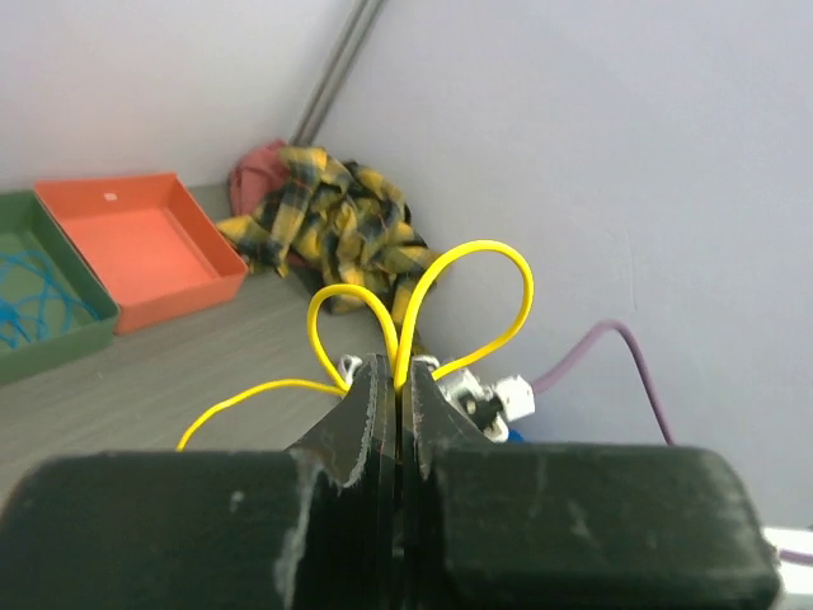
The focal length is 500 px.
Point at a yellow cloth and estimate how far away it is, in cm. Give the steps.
Location: (343, 216)
Endpoints: (316, 267), (358, 164)
Size in the image = √((358 − 316)² + (267 − 164)²) = 111 px
Actual size ≈ 17.7 cm
Distance = focal length × actual size ÷ size in the image = 500 × 17.7 ÷ 111 = 79.7 cm
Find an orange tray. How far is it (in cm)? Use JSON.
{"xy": [165, 263], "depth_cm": 68.7}
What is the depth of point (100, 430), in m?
0.51
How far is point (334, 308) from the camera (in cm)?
78.7
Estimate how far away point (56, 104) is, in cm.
55.7
